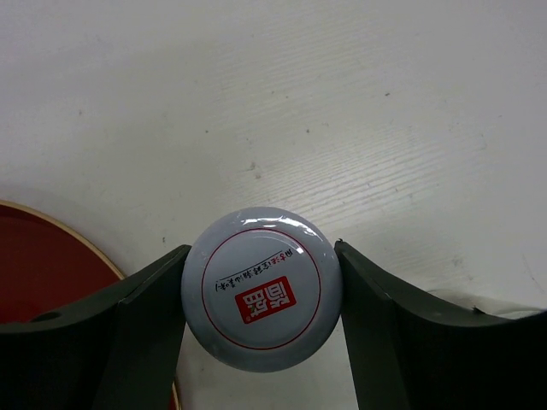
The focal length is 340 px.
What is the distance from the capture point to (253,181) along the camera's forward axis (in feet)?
0.75

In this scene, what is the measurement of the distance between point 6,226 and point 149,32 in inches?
6.69

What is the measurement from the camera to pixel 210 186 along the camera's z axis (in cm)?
22.9

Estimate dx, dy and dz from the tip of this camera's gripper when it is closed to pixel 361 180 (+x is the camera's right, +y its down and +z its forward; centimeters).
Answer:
(6.4, -3.8, 7.7)

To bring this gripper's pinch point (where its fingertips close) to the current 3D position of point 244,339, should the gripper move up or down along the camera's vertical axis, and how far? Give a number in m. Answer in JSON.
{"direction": "down", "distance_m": 0.026}

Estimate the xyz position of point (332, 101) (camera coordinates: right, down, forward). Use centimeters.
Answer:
(4.0, -7.5, 23.5)

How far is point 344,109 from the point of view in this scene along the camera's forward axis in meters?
0.23

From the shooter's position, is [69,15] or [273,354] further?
[69,15]

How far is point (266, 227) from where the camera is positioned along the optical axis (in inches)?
4.78

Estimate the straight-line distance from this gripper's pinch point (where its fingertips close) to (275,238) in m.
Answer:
0.03

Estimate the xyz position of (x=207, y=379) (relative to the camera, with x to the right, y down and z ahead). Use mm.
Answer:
(-43, 109, 213)

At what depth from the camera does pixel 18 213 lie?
21.2 centimetres

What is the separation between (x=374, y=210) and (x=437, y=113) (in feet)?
0.27

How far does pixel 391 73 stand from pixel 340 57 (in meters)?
0.04

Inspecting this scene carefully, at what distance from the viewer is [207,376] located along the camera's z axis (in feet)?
0.70

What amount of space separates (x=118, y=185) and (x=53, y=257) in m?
0.06

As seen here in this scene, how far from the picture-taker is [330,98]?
23.5 centimetres

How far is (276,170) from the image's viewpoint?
0.23 m

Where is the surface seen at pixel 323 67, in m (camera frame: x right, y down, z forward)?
(0.034, -0.100, 0.238)

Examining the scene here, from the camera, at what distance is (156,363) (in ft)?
0.34

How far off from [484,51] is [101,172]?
28.3 centimetres

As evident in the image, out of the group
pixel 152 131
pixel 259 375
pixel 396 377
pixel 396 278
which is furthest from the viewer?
pixel 152 131

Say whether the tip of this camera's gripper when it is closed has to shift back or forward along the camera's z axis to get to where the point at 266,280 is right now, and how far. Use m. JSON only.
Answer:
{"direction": "back", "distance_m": 0.032}

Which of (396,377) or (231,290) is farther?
(231,290)

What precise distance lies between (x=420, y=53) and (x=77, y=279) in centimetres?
28.3

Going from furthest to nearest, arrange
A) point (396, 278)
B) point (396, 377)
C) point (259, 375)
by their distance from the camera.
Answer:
point (259, 375) > point (396, 278) > point (396, 377)
